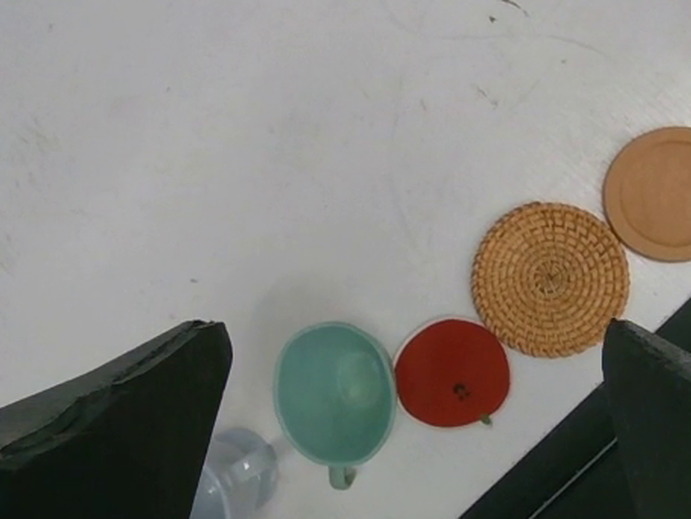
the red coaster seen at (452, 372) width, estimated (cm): 8.4
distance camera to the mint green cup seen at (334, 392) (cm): 48.7
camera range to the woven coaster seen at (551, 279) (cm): 45.6
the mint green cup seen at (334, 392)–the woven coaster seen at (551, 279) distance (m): 0.179
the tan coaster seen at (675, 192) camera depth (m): 0.437
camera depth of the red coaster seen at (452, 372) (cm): 47.6
